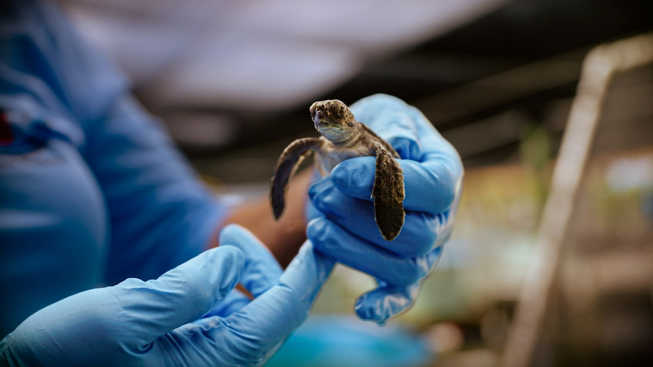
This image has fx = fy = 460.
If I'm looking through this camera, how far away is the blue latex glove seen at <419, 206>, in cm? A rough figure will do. The blue latex glove seen at <419, 206> sits about 22 cm away.
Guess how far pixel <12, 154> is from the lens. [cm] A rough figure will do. It's roughly 29 cm from the lens.
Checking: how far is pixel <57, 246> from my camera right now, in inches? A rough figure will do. Approximately 12 in.
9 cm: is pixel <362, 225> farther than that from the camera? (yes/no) Yes.
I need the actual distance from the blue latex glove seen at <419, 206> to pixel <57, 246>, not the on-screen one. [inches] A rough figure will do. Around 10 in.
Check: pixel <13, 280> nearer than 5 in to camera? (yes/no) No.
